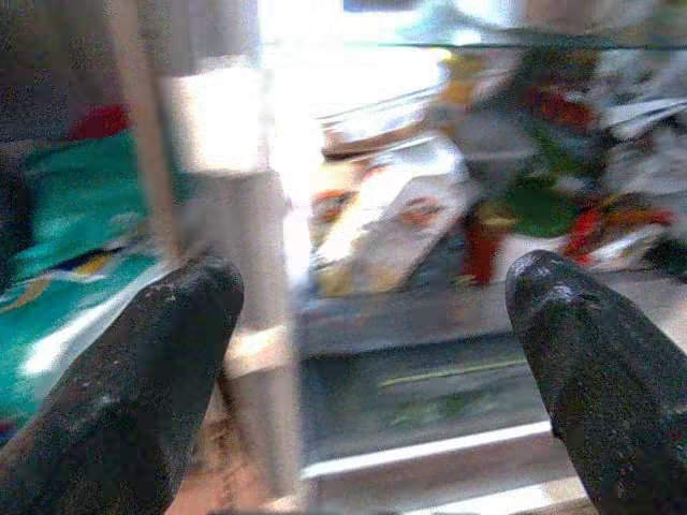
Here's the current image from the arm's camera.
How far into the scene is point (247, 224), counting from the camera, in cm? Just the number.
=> 21.0
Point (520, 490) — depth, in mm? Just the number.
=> 680
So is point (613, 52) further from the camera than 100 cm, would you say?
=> no
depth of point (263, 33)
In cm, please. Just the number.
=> 15.8
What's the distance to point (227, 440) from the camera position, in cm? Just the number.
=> 68.5
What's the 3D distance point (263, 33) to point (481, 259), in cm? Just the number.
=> 37.9
